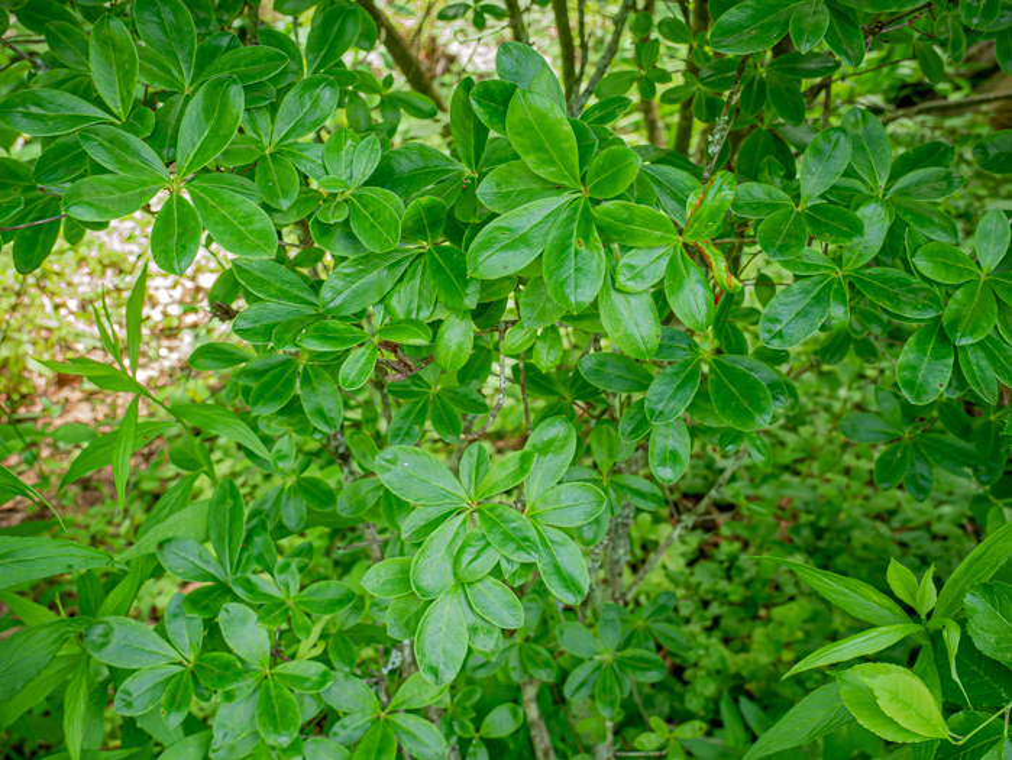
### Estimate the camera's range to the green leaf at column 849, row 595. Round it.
Approx. 44 cm.

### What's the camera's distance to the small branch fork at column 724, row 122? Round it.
Approx. 51 cm.

